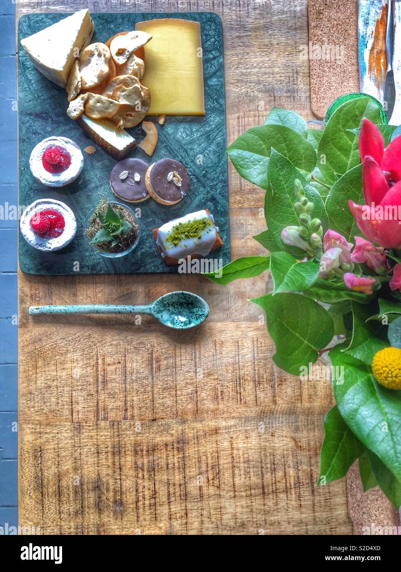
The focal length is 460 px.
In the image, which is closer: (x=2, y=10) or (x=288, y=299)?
(x=288, y=299)

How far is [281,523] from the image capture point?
0.85 meters

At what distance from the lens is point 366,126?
0.36 meters

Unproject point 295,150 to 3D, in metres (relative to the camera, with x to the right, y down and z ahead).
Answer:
(0.11, -0.16, 0.54)

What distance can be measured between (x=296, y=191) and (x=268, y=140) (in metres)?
0.14

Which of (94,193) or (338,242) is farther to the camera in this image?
(94,193)

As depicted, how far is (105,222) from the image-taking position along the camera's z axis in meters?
0.82

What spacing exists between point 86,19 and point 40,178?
0.30 metres

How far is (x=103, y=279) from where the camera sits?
0.89 metres

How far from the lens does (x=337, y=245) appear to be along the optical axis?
433 millimetres

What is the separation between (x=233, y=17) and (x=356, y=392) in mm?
788

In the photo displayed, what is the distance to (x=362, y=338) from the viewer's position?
1.53 ft

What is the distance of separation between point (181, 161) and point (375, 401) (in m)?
0.62

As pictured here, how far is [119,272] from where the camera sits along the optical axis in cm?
89

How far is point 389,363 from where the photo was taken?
0.42 m

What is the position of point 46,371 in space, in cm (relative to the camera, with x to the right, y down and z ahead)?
(-29, 16, 88)

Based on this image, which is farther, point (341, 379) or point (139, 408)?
point (139, 408)

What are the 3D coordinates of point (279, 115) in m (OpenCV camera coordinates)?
(0.10, -0.22, 0.60)

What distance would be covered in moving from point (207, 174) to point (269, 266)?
1.75 ft

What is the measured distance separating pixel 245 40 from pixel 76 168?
0.42 metres

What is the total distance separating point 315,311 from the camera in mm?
467
